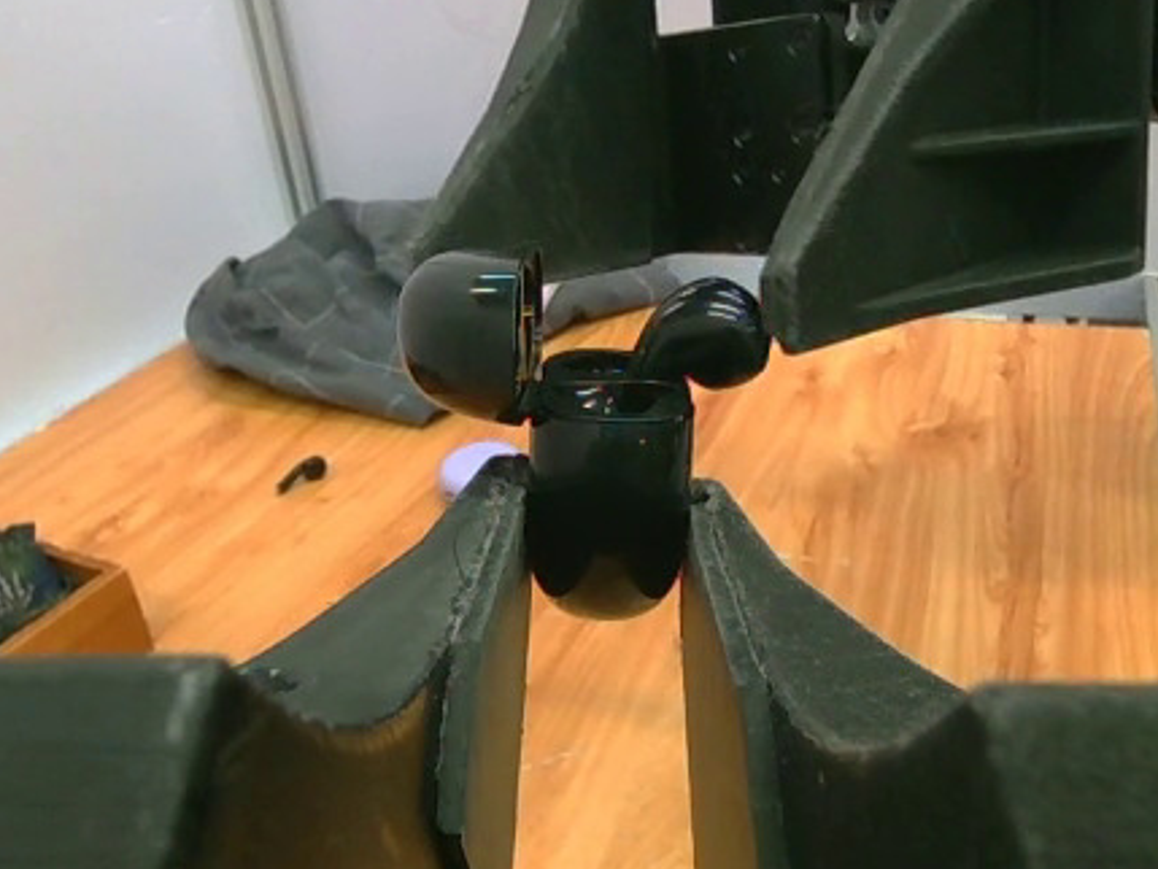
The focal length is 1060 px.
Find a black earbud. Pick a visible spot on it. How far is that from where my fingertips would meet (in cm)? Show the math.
Where the fingertips would meet: at (608, 491), depth ≈ 14.9 cm
Black earbud: at (708, 335), depth ≈ 14.0 cm
Forward = object depth - fingertip depth = 14.0 - 14.9 = -0.9 cm
Right of the fingertips ≈ 1.3 cm
Down from the fingertips ≈ -2.2 cm
Total distance = √(forward² + right² + down²) = √((-0.9)² + 1.3² + (-2.2)²) = 2.7 cm
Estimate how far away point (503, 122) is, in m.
0.20
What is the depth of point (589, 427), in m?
0.12
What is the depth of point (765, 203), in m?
0.23
